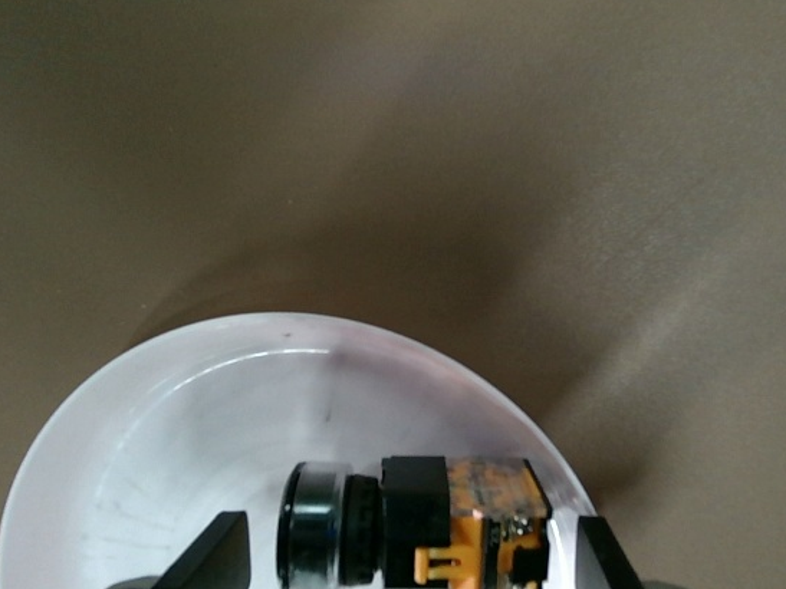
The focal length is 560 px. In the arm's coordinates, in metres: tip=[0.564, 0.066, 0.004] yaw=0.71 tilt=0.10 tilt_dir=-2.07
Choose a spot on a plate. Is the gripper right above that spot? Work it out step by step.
Plate: pixel (190, 428)
Where the gripper would land: (417, 529)
Error right in the picture ≈ -0.072 m
Error up in the picture ≈ 0.029 m
Picture right, in the arm's axes = (cos(yaw), sin(yaw)) = (cos(0.71), sin(0.71)) = (0.758, 0.652)
Picture up, in the arm's axes = (-sin(yaw), cos(yaw)) = (-0.652, 0.758)
Move = error right * picture right + error up * picture up = -0.072 * (0.758, 0.652) + 0.029 * (-0.652, 0.758) = (-0.073, -0.025) m
Goal = tip + move = (0.564, 0.066) + (-0.073, -0.025) = (0.491, 0.041) m
Distance to move = sqrt((-0.073)^2 + (-0.025)^2) = 0.077 m
Lined up (within 0.02 m)? 0.077 >= 0.02, so no
